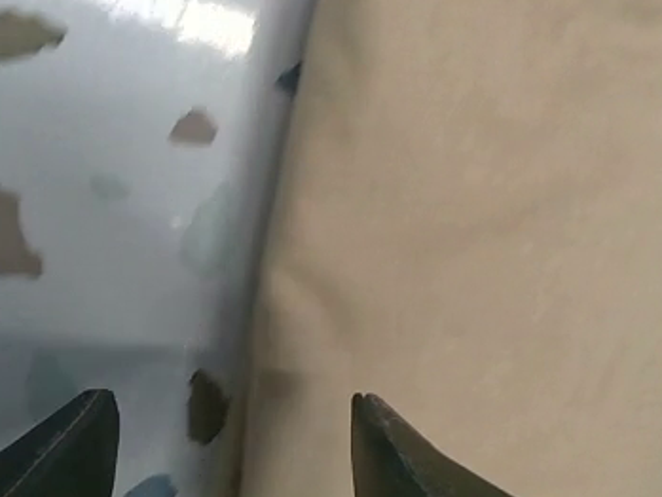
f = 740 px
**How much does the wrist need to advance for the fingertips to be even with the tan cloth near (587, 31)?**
Approx. 10.3 centimeters.

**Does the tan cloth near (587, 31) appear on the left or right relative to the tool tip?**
Right.

